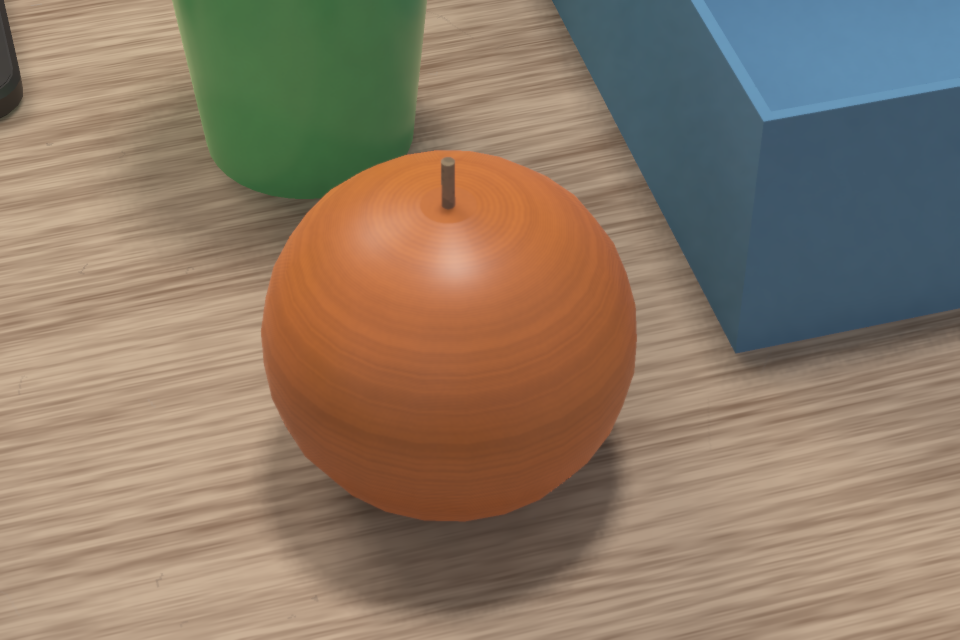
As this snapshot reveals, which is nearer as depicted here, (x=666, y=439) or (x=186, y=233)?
(x=666, y=439)

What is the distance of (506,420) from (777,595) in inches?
2.67

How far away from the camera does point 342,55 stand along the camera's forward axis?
1.500 feet

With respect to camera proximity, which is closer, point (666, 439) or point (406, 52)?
point (666, 439)

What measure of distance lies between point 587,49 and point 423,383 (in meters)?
0.168

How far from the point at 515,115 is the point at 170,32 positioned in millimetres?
91

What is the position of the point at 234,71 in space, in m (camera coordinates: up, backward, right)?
(0.054, -0.462, -0.053)

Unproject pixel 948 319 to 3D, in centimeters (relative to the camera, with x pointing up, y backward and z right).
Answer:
(0.0, -46.1, 10.1)

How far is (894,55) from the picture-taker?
0.523 meters

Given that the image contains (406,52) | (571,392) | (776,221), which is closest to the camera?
(571,392)

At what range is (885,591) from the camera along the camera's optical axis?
0.407 m

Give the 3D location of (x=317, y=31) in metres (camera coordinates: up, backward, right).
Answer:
(0.061, -0.450, -0.034)

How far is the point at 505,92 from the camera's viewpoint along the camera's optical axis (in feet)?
1.695

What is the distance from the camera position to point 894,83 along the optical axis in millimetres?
515

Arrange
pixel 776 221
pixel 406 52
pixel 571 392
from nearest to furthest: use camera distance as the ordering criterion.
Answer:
1. pixel 571 392
2. pixel 776 221
3. pixel 406 52

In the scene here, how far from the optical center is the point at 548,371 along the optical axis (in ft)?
1.246

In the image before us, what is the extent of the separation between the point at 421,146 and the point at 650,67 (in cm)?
6.1

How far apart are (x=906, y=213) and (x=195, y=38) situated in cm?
15.6

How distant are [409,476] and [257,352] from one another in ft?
0.257

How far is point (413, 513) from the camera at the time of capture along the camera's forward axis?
39.9 cm

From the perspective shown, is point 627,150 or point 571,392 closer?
point 571,392

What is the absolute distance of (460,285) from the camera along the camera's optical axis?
1.236 feet

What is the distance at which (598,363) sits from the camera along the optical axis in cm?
38.7
